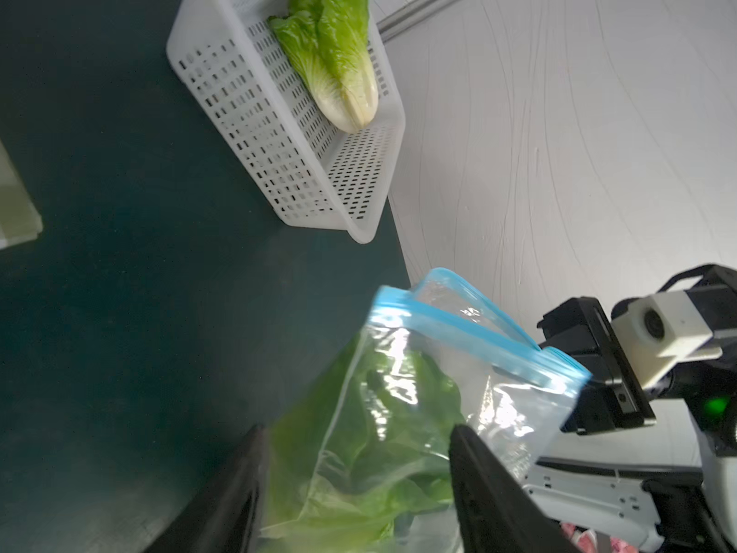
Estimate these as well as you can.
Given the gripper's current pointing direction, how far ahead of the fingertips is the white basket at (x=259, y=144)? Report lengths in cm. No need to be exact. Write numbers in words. Twenty-three centimetres.
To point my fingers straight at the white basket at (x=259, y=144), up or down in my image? Up.
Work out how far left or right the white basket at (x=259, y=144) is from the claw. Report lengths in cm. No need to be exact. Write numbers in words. Left: nine centimetres.
